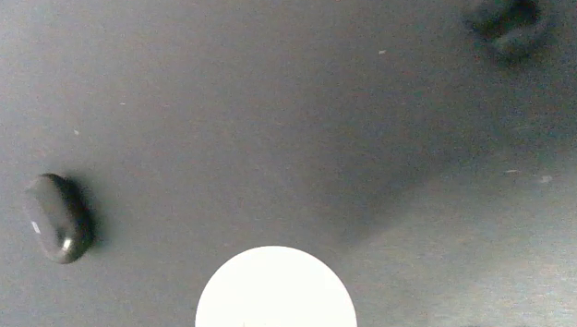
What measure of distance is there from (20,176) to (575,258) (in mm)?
362

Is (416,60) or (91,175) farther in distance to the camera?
(91,175)

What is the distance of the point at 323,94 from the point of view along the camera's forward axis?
0.175 m

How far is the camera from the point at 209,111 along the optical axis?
0.208m

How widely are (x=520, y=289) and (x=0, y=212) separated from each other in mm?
385

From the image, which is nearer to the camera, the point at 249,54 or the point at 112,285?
the point at 249,54

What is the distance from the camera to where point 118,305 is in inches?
10.26

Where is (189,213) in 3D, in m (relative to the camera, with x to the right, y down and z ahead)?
(-0.055, 0.028, 0.222)

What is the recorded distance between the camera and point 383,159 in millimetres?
164

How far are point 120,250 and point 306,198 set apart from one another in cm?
14.3

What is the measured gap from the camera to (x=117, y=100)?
9.69 inches

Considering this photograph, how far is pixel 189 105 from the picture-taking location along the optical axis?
8.47 inches

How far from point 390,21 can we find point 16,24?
30.4 cm

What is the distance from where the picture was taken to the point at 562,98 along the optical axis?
0.132m

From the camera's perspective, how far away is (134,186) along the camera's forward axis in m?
0.244

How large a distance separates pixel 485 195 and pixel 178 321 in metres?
0.179

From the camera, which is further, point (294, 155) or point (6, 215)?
point (6, 215)

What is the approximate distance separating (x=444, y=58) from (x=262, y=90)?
0.268 feet

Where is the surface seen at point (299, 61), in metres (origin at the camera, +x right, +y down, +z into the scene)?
(0.005, -0.046, 0.179)

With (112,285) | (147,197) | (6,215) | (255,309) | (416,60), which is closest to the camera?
(255,309)

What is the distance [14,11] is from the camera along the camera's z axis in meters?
0.306

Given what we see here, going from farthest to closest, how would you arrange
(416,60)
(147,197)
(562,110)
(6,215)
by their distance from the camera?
(6,215)
(147,197)
(416,60)
(562,110)

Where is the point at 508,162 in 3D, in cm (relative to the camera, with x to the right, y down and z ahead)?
(7.6, -0.1, 14.2)
